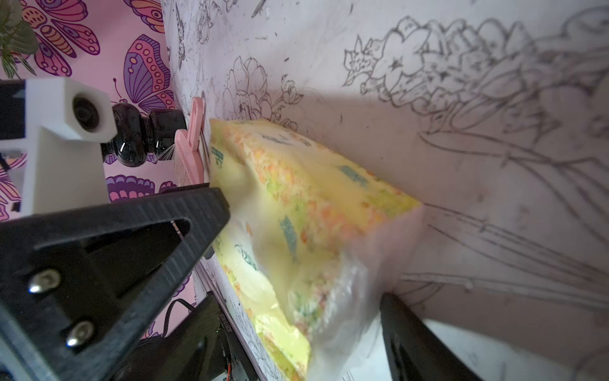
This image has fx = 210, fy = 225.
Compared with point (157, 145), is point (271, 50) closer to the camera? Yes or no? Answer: Yes.
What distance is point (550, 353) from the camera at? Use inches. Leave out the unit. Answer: 2.3
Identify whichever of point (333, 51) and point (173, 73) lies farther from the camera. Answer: point (173, 73)
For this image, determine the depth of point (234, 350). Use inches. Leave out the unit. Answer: 11.8
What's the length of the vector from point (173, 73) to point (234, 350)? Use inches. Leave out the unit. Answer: 18.9
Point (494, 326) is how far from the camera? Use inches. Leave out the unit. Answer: 2.7
